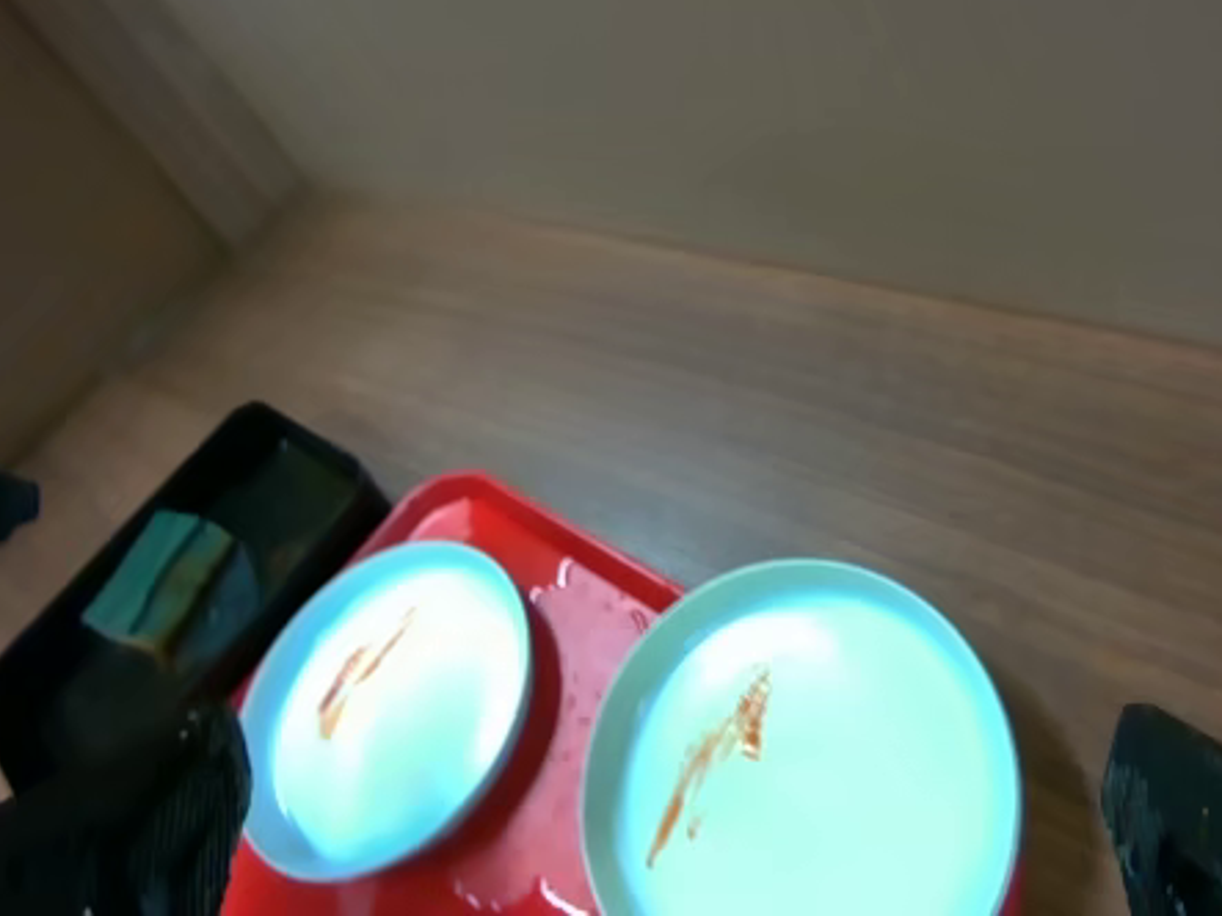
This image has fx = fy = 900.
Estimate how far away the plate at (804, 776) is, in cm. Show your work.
Actual size ≈ 18.1 cm
Opposite edges: (591, 738), (1010, 738)
Apparent size = 1010 - 591 = 419 px
Distance = focal length * actual size / apparent size = 900 * 18.1 / 419 = 38.9 cm
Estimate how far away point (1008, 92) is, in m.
0.384
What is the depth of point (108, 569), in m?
0.618
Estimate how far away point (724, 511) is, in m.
0.486
